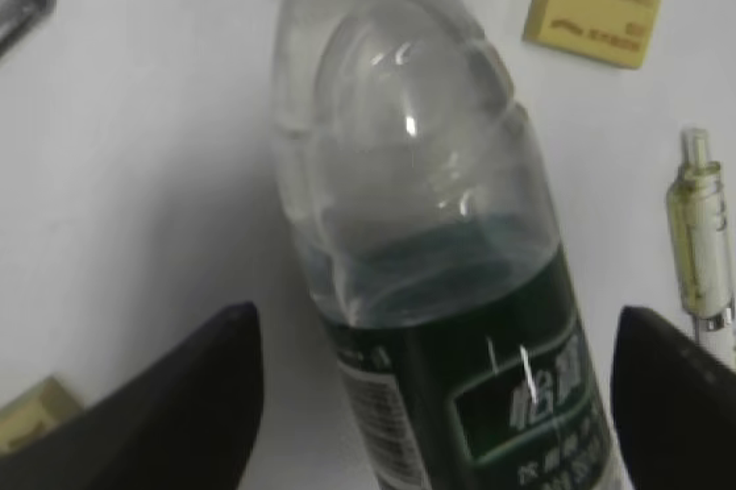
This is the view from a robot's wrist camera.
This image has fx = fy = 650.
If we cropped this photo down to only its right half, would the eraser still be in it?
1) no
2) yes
2) yes
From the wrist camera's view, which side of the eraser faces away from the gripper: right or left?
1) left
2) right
2) right
